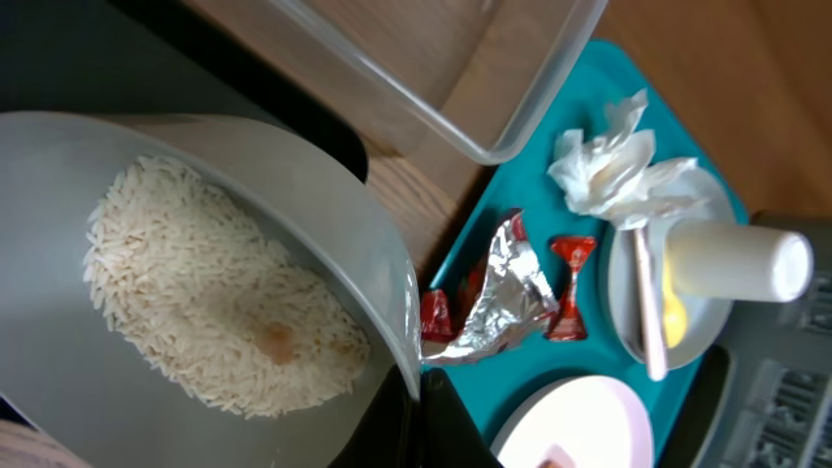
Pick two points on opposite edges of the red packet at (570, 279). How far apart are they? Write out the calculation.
Actual size ≈ 8.1 cm
Opposite edges: (567, 339), (573, 237)
Size in the image = √((573 − 567)² + (339 − 237)²) = 102 px
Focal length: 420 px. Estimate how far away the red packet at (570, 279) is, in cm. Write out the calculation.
Distance from the camera = focal length × actual size ÷ size in the image = 420 × 8.1 ÷ 102 = 33.4 cm
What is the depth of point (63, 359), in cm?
11.2
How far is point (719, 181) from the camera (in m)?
0.41
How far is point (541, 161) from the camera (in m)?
0.33
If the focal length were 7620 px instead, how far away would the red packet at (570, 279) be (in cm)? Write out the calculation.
Distance from the camera = focal length × actual size ÷ size in the image = 7620 × 8.1 ÷ 102 = 605.1 cm
